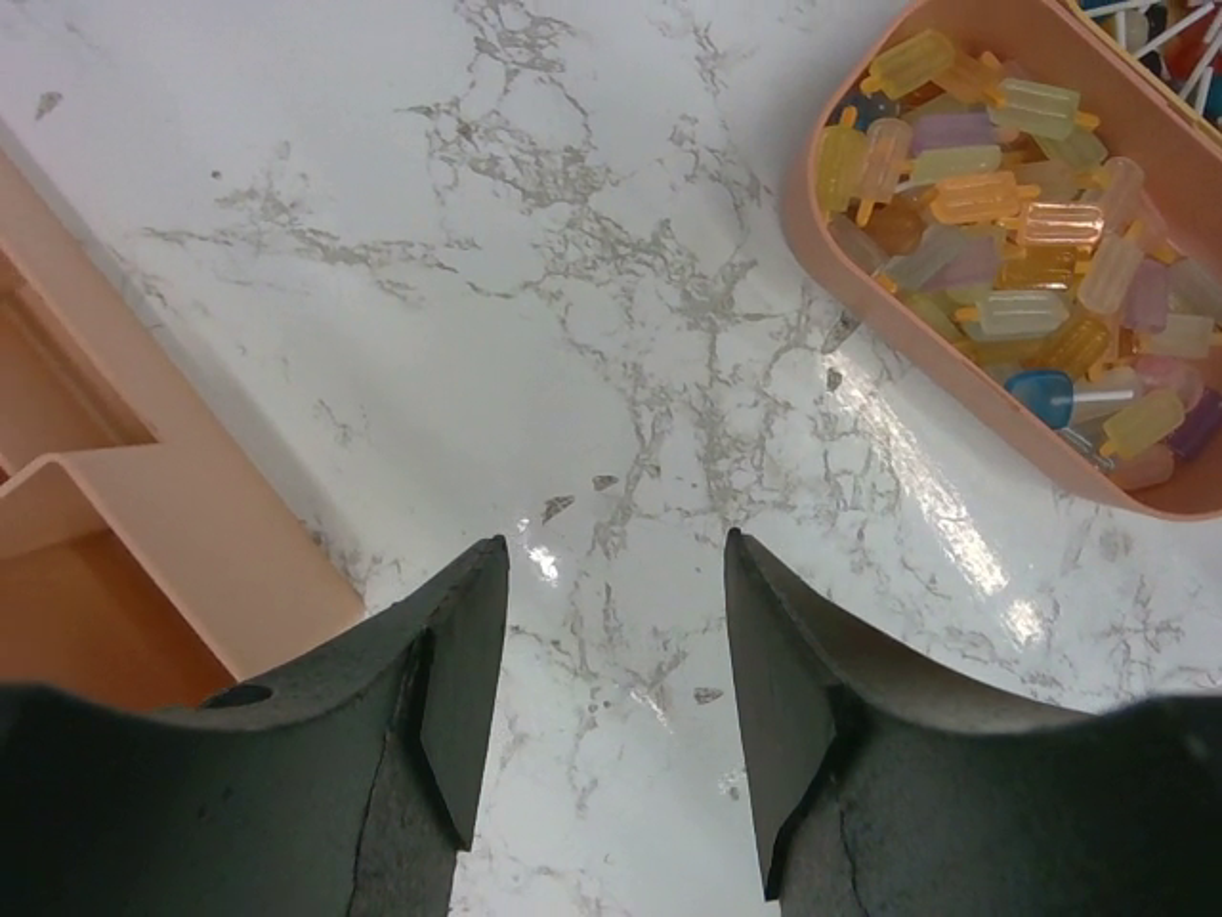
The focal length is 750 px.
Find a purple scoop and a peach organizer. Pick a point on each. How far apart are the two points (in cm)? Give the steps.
Purple scoop: pixel (965, 128), depth ≈ 24.5 cm
Peach organizer: pixel (163, 581), depth ≈ 18.7 cm
Difference across the image ≈ 26.9 cm
Depth difference = 24.5 − 18.7 = 5.8 cm
Straight-line distance = √(difference across the image² + depth difference²) = √(26.9² + 5.8²) = 27.5 cm
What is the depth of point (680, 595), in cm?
28.1
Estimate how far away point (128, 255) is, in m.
0.266
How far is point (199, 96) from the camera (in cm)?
26.3
